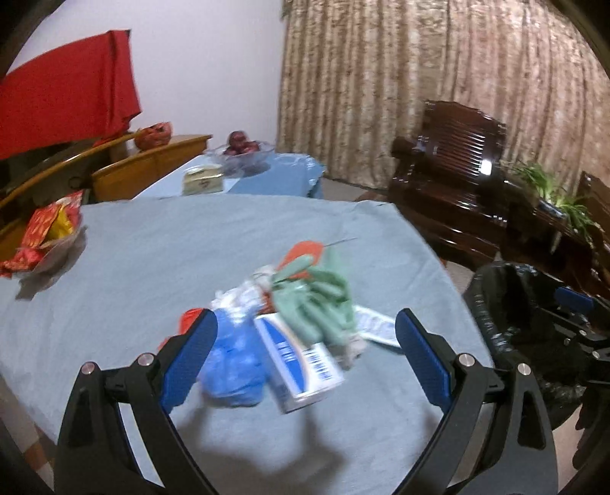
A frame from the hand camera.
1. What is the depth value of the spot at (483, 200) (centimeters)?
125.4 centimeters
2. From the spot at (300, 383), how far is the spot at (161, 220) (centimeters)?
49.3 centimeters
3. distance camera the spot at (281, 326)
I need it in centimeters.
23.2 centimeters
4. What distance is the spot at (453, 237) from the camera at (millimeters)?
1173 millimeters
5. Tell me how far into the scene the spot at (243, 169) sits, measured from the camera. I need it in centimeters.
74.4 centimeters
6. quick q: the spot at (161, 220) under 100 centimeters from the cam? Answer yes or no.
Yes
